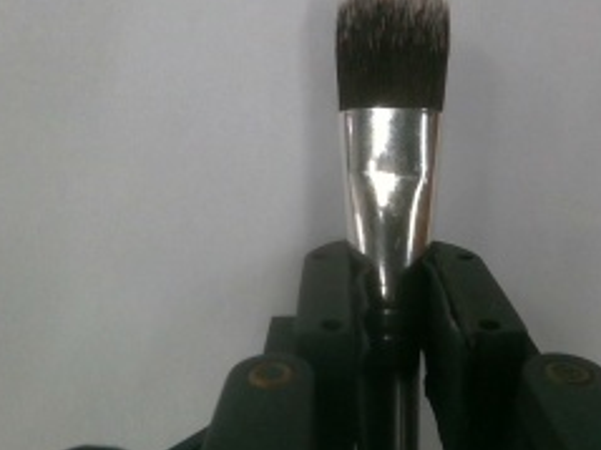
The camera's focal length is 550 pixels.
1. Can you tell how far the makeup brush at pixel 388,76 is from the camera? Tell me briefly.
About 8.2cm from the camera.
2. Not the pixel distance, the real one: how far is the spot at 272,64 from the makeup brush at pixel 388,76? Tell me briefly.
I'd say 3.4cm.
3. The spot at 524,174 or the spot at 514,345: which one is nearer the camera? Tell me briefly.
The spot at 514,345 is nearer.
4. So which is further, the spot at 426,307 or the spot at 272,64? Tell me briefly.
I'd go with the spot at 272,64.
